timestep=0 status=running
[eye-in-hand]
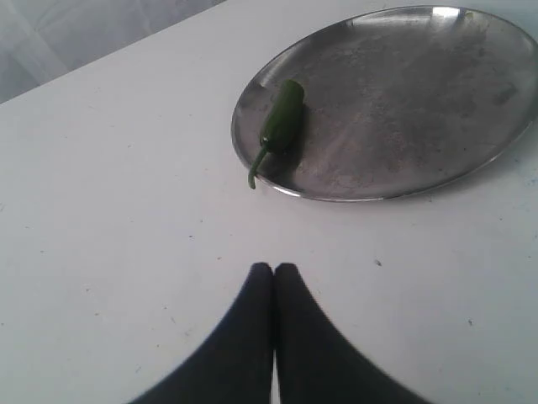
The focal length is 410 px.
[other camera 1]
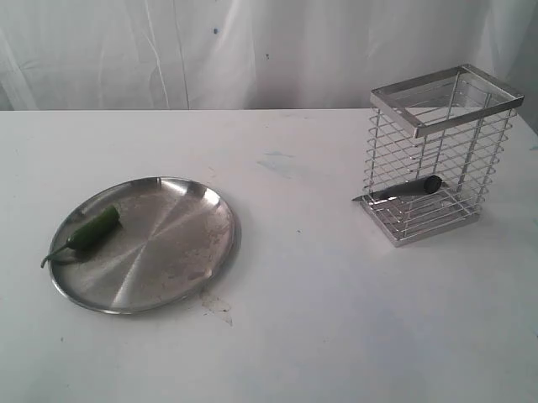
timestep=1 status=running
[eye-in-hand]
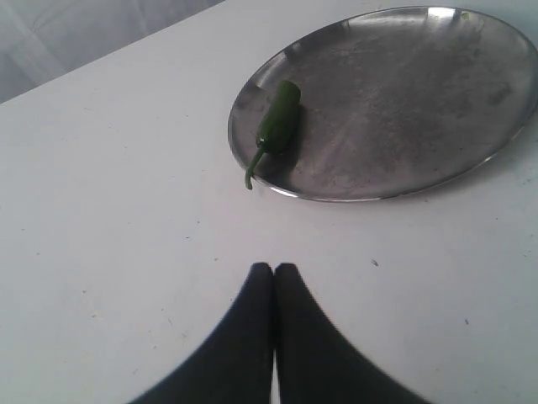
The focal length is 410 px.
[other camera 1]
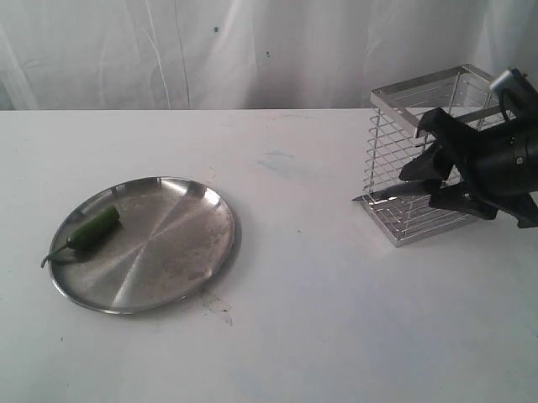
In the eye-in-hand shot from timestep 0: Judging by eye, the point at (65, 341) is 26.5cm from the camera.
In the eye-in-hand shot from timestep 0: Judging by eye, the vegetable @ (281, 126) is 32.9cm from the camera.
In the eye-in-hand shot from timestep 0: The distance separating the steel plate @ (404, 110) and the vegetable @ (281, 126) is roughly 9.7cm.
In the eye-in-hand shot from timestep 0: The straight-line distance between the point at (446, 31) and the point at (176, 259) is 31.0cm.
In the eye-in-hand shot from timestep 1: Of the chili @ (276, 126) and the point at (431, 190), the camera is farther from the chili @ (276, 126).
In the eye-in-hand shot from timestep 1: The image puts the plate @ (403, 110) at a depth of 32.5cm.
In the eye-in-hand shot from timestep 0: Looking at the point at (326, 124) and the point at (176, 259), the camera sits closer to the point at (176, 259).
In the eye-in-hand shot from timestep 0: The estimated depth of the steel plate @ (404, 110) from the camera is 32.5cm.
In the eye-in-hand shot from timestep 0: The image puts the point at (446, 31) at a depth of 38.0cm.
